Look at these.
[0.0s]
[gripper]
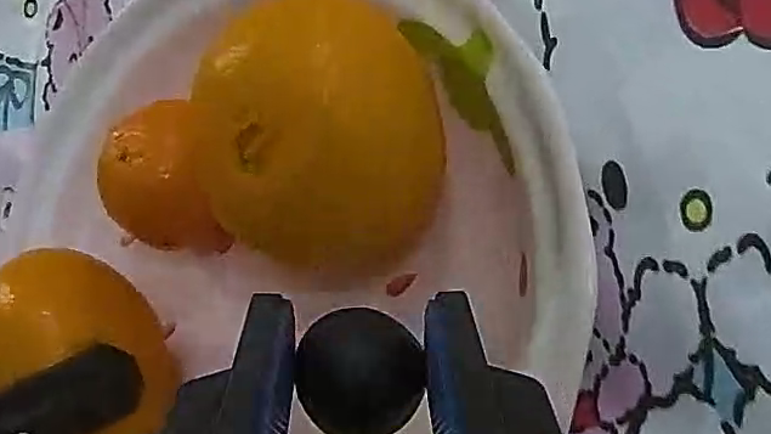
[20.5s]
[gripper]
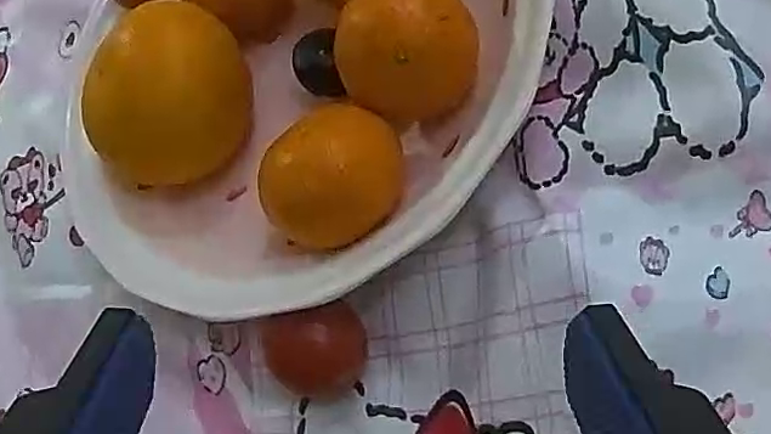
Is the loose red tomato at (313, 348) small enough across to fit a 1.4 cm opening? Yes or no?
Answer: no
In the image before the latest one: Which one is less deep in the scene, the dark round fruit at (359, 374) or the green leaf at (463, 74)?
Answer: the dark round fruit
